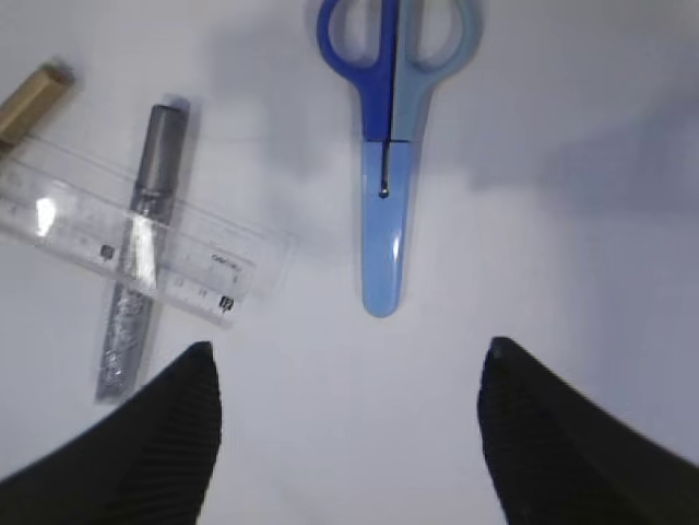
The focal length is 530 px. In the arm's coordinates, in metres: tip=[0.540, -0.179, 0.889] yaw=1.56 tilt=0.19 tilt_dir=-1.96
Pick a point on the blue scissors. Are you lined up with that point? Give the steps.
Blue scissors: at (389, 163)
Where the gripper would land: (383, 230)
Error right in the image: about 0.002 m
Error up in the image: about 0.026 m
Image right, in the arm's axes = (cos(yaw), sin(yaw)) = (cos(1.56), sin(1.56)) = (0.011, 1.000)
Image up, in the arm's axes = (-sin(yaw), cos(yaw)) = (-1.000, 0.011)
Move = error right * image right + error up * image up = 0.002 * (0.011, 1.000) + 0.026 * (-1.000, 0.011) = (-0.026, 0.002) m
Goal = tip + move = (0.540, -0.179) + (-0.026, 0.002) = (0.514, -0.177) m
Distance to move = sqrt((-0.026)^2 + 0.002^2) = 0.026 m
Lined up (within 0.02 m)? 0.026 >= 0.02, so no
